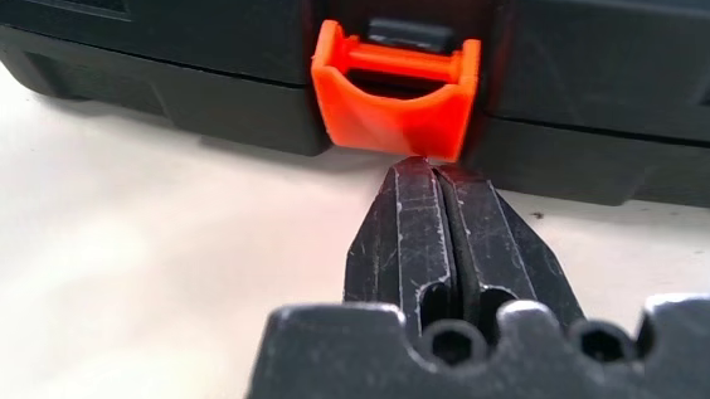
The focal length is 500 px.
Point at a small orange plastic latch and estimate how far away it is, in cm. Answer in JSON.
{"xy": [397, 103], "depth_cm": 8.8}
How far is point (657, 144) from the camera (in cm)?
9.5
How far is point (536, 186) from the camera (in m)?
0.12
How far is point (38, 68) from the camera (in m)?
0.13
